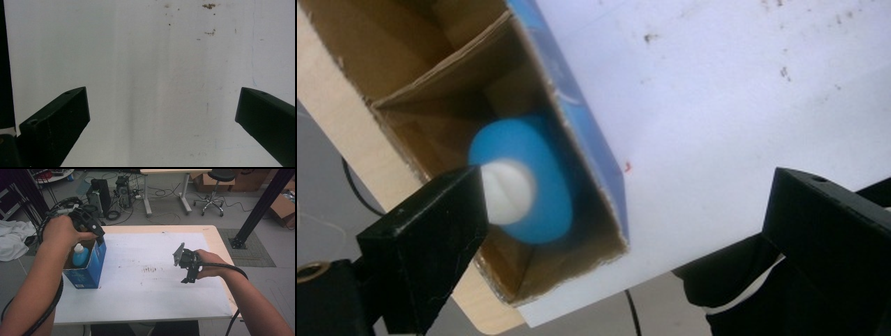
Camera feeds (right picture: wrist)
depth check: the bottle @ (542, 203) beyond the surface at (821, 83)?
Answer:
No
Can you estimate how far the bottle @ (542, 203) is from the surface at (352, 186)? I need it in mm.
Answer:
About 1233 mm apart.
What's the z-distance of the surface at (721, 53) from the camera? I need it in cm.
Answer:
It's roughly 30.7 cm from the lens.
